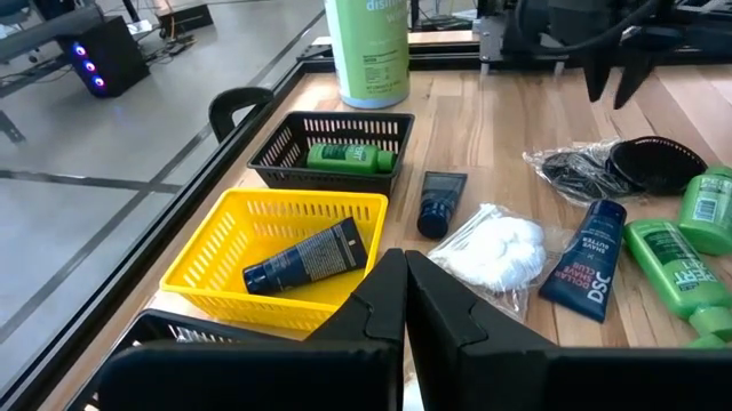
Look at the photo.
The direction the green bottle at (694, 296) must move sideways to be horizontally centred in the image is left.
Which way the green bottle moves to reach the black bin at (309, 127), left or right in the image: left.
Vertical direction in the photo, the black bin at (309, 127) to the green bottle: down.
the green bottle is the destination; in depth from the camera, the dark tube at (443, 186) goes closer
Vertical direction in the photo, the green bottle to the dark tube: up.
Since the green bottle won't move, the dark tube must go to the right in the image to meet it.
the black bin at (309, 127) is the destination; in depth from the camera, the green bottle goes farther
